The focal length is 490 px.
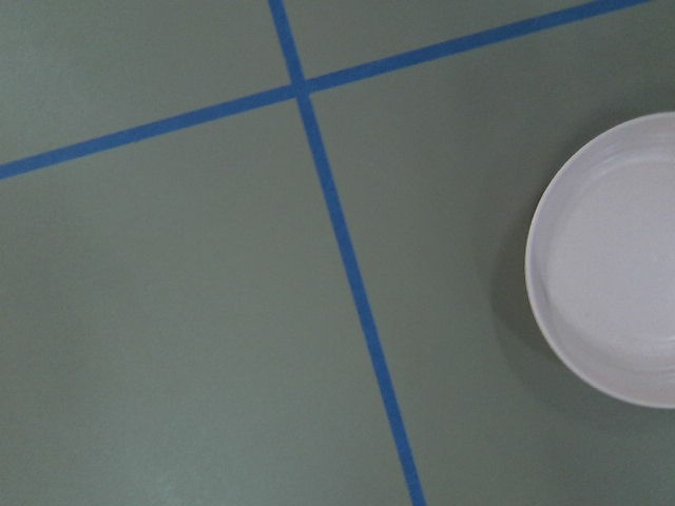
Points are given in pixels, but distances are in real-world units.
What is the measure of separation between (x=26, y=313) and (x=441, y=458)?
323mm

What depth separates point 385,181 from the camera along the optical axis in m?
0.346

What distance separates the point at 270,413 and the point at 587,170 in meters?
0.279

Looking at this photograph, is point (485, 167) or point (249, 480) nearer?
point (485, 167)

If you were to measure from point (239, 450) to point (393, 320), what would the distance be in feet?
0.494

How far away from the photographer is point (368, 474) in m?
0.364

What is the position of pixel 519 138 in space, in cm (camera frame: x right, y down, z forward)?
(12.7, -8.1, 34.1)

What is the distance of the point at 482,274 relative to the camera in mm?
349

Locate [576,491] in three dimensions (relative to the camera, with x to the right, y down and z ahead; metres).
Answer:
(0.177, 0.175, 0.361)

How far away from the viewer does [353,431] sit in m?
0.362

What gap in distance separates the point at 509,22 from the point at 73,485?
0.463 metres

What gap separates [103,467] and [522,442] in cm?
31.3

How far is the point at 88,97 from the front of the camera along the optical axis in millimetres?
345

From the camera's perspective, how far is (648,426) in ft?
1.165

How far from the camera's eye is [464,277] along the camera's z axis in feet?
1.148

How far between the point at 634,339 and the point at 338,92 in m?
0.273

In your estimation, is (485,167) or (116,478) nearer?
(485,167)

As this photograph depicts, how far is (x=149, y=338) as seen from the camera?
0.359m

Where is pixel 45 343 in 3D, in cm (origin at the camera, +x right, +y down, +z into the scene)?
(-21.5, 6.5, 36.1)

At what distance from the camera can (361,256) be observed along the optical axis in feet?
1.150
